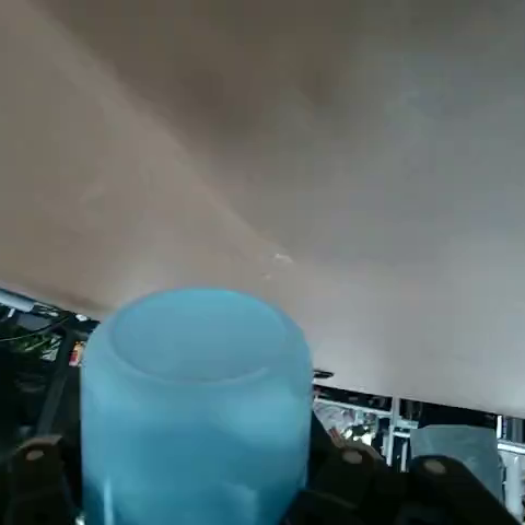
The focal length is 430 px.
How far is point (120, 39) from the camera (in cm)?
10.9
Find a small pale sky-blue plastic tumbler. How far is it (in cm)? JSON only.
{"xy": [196, 387], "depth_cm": 9.8}
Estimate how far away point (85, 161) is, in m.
0.178
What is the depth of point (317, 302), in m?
0.322
